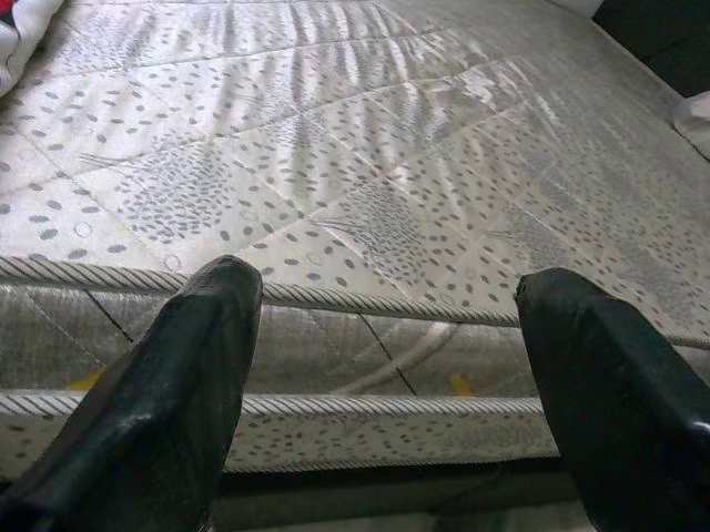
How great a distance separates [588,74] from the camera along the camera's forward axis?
1.000 meters

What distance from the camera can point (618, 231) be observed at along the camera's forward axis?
1.639 ft

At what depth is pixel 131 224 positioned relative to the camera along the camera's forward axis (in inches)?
10.13

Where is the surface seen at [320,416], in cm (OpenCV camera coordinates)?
(-2.4, 10.5, 30.6)

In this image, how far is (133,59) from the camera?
1.215 feet

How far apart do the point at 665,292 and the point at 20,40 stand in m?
0.577

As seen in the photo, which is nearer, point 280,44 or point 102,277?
point 102,277

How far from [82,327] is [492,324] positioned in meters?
0.250

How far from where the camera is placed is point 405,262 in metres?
0.324

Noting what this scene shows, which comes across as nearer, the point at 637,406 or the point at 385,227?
the point at 637,406

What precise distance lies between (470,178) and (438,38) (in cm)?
39.3

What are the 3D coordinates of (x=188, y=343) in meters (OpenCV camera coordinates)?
(-0.024, 0.012, 0.064)

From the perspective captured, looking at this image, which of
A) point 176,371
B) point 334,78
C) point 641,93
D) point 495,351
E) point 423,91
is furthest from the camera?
point 641,93

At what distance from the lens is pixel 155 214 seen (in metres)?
0.269

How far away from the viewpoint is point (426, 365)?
303 millimetres

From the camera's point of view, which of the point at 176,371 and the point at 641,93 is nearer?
the point at 176,371

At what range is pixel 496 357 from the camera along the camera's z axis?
1.048ft

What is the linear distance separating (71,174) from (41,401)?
0.423 ft

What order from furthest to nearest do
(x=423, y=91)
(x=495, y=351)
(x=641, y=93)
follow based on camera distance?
(x=641, y=93) > (x=423, y=91) > (x=495, y=351)

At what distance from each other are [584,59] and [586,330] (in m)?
1.255

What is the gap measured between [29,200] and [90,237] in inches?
1.56

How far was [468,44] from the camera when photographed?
2.510 ft

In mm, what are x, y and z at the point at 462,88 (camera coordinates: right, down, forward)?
(144, -236, 612)
